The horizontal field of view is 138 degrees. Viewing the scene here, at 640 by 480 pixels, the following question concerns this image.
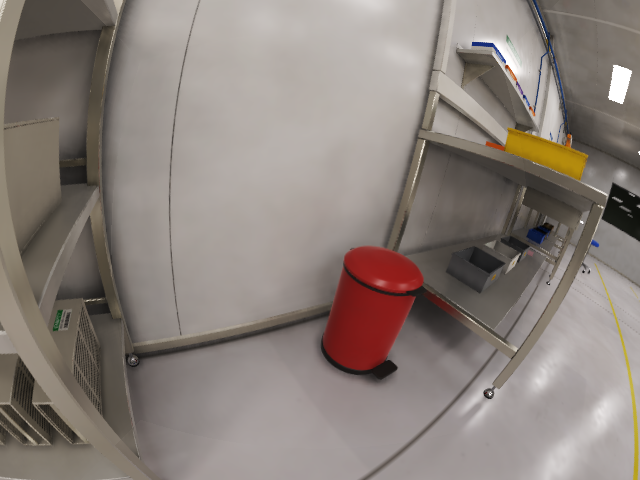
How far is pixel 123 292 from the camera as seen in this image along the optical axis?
22.23 inches

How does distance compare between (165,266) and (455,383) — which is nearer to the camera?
(165,266)

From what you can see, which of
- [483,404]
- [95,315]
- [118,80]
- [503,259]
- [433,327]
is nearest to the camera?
[118,80]

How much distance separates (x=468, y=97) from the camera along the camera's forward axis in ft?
3.148

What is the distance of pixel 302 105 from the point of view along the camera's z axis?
64.0cm

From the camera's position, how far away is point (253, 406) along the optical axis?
0.621m

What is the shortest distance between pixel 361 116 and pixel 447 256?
0.939 metres

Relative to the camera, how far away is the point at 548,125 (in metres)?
2.331

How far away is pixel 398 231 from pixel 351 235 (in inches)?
8.89

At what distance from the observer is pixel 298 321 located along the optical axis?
100.1 centimetres

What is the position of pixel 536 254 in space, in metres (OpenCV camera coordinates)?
(2.003, 0.134, 1.886)

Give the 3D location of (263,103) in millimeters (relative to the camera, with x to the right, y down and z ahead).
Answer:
(-138, -334, 581)

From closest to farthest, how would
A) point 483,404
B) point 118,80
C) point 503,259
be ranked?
point 118,80, point 483,404, point 503,259

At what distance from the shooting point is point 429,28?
73.0 cm

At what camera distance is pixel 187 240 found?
0.625 m

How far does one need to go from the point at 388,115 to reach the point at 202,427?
1.095m

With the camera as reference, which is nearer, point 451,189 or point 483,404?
point 483,404

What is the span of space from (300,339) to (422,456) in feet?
1.897

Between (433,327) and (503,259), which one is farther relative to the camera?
(503,259)

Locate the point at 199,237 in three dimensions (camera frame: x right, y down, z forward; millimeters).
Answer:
(-313, -6, 642)

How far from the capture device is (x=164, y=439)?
17.57 inches

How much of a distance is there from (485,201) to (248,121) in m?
1.760

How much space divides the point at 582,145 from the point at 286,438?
838.9cm
